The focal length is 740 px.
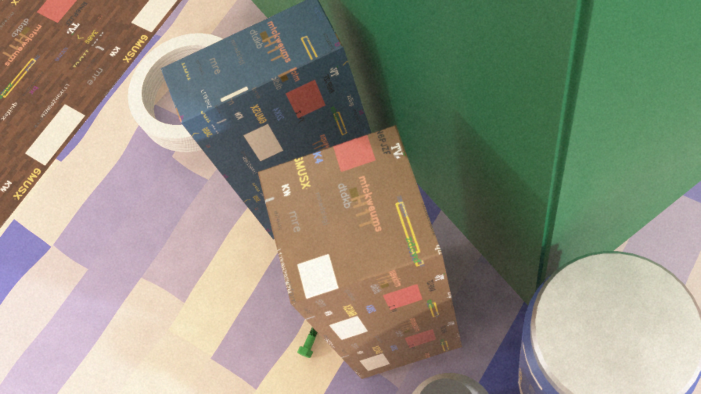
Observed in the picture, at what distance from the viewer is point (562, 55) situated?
234 mm

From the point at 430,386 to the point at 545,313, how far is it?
6.8 cm

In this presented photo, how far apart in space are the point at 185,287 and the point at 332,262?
9.84 inches

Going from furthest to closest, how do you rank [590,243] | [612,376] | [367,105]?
[367,105] > [590,243] > [612,376]

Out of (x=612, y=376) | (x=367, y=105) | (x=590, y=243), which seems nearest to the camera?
(x=612, y=376)

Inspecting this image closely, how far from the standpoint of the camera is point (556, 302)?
1.182 feet

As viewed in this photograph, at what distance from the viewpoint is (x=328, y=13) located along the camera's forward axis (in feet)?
1.49

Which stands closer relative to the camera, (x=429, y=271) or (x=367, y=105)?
(x=429, y=271)

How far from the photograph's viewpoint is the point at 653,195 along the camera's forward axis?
1.482ft

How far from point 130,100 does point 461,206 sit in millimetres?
293

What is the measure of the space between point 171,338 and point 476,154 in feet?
0.92

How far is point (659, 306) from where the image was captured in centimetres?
35.0

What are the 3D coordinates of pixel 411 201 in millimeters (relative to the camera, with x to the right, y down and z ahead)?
(28, 2, 342)

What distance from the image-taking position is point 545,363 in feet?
1.15

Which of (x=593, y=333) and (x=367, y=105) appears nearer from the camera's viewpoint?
(x=593, y=333)

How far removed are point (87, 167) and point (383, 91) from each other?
28.8 cm

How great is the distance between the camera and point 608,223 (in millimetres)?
431

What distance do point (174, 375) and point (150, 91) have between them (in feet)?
0.79

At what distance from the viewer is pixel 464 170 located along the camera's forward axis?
1.374ft

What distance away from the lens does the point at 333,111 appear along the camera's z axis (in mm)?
445

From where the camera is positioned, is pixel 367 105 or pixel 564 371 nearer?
pixel 564 371

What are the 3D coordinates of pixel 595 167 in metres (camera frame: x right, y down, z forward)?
(0.109, -0.013, 0.329)

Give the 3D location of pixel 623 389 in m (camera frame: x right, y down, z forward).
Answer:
(0.125, 0.088, 0.339)
